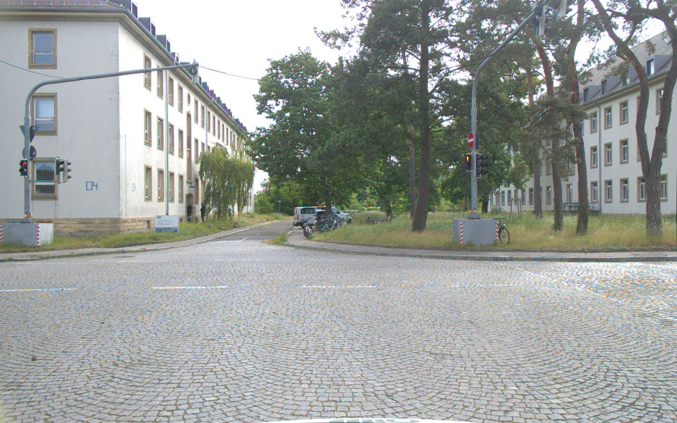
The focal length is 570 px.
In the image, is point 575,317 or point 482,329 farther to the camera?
point 575,317

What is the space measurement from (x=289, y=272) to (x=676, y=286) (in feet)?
27.0

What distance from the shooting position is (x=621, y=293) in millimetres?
10378

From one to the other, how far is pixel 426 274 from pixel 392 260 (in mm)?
3534

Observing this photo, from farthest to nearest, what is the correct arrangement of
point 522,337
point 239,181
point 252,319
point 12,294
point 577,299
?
point 239,181 → point 12,294 → point 577,299 → point 252,319 → point 522,337

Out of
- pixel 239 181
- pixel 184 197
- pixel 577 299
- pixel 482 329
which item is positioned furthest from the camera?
pixel 239 181

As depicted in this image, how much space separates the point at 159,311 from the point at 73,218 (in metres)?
26.2

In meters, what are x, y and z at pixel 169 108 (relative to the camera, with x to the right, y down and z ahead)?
(-13.08, -7.09, 42.57)

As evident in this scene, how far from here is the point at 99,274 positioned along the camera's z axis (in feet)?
44.5

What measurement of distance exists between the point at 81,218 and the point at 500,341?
30085mm

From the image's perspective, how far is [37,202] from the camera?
31737 millimetres

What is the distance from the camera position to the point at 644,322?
7.91 metres

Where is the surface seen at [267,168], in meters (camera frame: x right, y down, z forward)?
(-5.38, -2.64, 40.20)

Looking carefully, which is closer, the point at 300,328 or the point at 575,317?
the point at 300,328

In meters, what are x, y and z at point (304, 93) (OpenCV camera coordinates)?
(-2.82, -7.73, 40.32)

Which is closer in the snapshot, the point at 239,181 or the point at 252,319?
the point at 252,319

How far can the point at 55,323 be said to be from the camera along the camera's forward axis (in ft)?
25.8

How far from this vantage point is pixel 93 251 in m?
22.1

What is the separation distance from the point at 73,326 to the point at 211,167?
43.8 meters

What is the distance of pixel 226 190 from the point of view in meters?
51.0

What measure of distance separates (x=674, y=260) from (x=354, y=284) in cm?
1141

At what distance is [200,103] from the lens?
53781 mm

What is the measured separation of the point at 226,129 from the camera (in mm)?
70061
